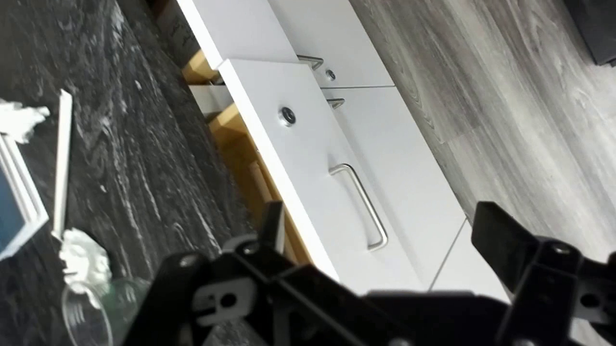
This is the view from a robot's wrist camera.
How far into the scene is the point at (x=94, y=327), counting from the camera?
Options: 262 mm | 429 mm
429 mm
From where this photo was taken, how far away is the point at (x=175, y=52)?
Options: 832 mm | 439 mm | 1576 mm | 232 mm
439 mm
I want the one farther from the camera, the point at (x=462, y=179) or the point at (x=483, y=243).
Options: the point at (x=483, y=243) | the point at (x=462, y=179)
the point at (x=462, y=179)
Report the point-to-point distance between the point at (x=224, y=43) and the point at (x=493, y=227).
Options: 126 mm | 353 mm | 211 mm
353 mm
